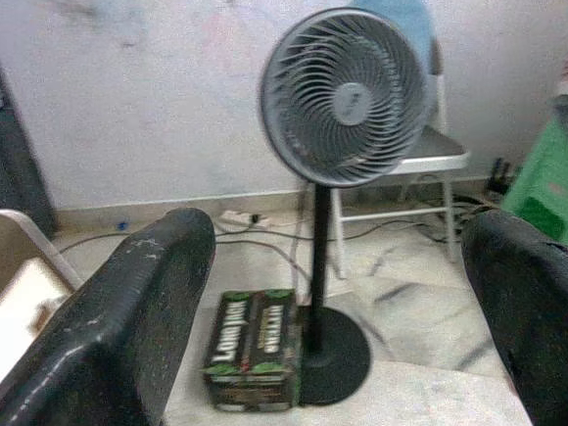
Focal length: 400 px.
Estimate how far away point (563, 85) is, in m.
0.898
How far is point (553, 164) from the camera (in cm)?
98.2
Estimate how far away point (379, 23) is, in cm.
56.5
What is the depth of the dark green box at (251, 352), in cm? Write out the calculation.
Physical span ≈ 25.8 cm
Endpoints: (251, 292), (251, 410)
Span in pixels = 410 - 292 = 118 px
Depth = focal length × physical span / span in pixels = 400 × 25.8 / 118 = 87.5 cm
